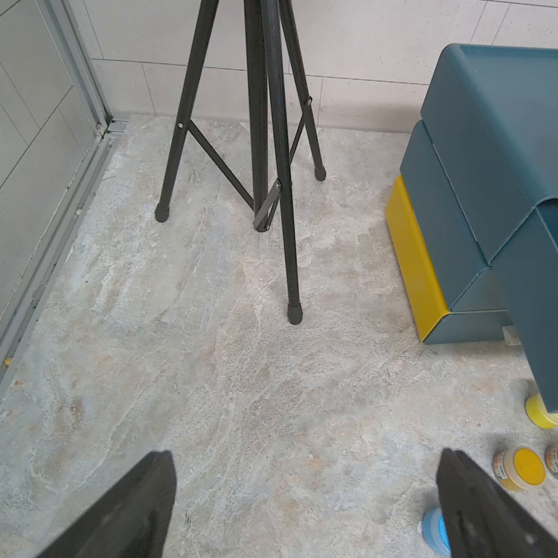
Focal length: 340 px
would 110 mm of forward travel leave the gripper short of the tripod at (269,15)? yes
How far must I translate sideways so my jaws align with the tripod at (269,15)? 28 mm left
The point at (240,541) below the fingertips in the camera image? yes
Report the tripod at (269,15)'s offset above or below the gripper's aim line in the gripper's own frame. 130 mm up
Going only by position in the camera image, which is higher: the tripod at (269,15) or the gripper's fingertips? the tripod at (269,15)
